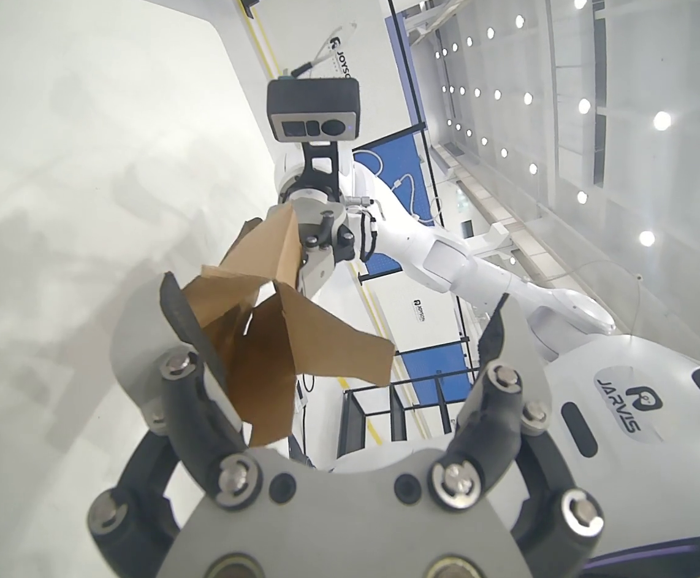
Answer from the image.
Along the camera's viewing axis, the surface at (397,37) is 223.5 centimeters out.
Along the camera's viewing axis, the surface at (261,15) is 229.1 centimeters out.
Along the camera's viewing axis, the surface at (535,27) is 390.9 centimeters out.
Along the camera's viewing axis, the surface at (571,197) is 454.4 centimeters out.
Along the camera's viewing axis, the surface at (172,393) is 6.8 centimeters out.
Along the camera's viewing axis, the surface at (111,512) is 5.9 centimeters out.
